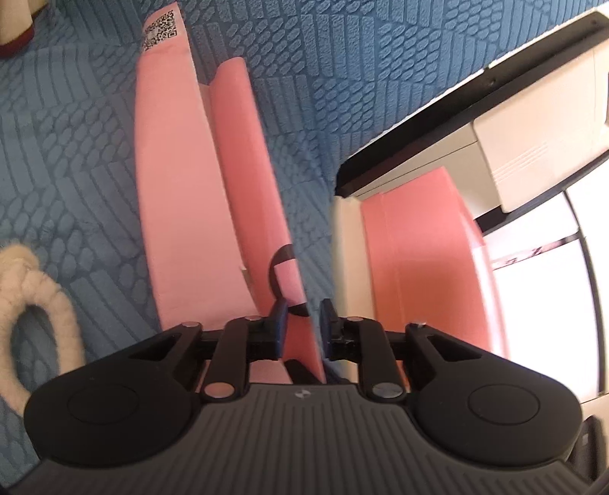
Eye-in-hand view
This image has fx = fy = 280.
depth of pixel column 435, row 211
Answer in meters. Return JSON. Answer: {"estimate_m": 0.301}
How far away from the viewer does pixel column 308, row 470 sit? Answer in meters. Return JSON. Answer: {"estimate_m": 0.035}
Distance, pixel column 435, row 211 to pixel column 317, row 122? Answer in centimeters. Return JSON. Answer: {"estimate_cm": 16.3}
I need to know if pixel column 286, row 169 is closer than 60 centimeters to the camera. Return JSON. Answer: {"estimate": true}
